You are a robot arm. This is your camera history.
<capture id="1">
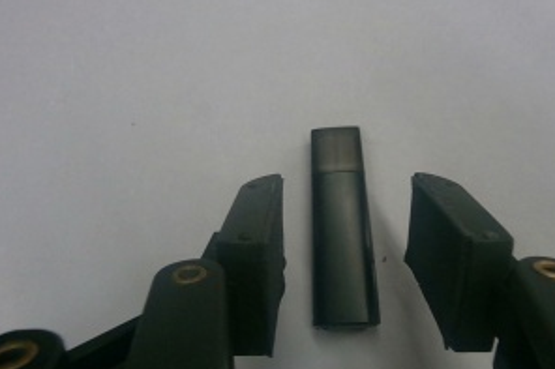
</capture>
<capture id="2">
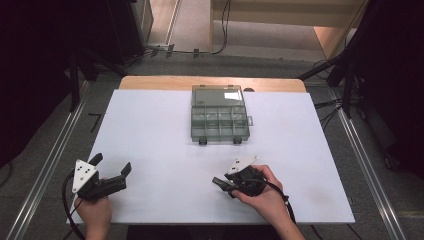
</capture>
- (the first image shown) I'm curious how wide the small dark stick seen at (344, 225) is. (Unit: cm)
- 1.6 centimetres
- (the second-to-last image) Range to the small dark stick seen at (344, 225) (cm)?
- 11.6 centimetres
